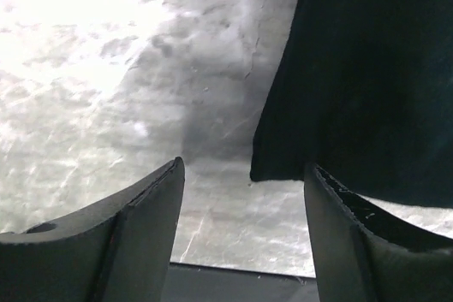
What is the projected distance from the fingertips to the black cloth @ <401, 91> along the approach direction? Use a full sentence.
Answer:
Moving straight along its axis, the tool tip reaches the level of the black cloth @ <401, 91> after 17 millimetres.
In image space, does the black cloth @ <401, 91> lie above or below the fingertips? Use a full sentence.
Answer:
The black cloth @ <401, 91> appears above the fingertips in the shot.
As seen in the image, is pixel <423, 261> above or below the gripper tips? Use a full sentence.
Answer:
Pixel <423, 261> appears below the gripper tips in the image.
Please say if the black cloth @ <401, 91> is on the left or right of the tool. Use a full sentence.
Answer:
From the hand's current position, the black cloth @ <401, 91> is to the right.
